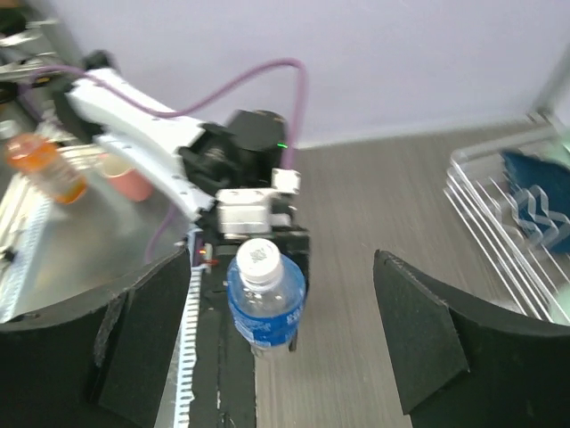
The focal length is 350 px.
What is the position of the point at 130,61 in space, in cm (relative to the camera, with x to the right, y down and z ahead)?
(-31.4, -30.5, 69.6)

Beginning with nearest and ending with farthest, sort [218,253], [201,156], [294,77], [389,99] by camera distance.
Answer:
[218,253], [201,156], [294,77], [389,99]

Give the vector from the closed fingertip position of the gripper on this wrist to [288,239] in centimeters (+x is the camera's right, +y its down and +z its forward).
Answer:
(0.5, 0.6, 18.2)

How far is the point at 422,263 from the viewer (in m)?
0.64

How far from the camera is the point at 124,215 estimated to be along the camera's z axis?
763 millimetres

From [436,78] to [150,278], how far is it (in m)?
0.83

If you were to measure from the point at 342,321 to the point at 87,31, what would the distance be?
2.292 ft

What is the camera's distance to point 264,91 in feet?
2.54

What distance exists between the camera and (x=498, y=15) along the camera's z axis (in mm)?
661

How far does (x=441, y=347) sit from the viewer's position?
84mm

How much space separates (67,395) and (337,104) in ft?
2.69

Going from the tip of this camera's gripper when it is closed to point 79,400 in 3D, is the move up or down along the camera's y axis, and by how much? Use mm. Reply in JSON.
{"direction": "down", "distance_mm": 20}

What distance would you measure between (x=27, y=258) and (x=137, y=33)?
0.51m

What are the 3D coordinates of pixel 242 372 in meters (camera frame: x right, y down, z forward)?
(-0.071, 0.258, 0.565)

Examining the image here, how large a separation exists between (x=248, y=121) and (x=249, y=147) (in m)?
0.04

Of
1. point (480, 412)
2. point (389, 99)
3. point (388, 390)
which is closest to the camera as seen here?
point (480, 412)

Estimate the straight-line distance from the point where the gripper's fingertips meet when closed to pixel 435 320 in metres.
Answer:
0.07

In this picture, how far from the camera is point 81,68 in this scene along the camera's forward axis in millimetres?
476

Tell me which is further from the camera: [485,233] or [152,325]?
[485,233]

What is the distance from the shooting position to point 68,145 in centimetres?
89.6

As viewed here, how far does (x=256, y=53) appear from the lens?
696mm

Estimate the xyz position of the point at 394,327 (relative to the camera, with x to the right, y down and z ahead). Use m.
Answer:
(0.037, 0.039, 0.119)

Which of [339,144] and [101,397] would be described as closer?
[101,397]

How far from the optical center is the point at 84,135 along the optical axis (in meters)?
0.51

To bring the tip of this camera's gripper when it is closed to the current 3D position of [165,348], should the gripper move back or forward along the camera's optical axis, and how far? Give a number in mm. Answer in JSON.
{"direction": "back", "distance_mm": 30}

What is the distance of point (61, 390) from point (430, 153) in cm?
81.9

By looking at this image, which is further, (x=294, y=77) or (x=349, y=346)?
(x=294, y=77)
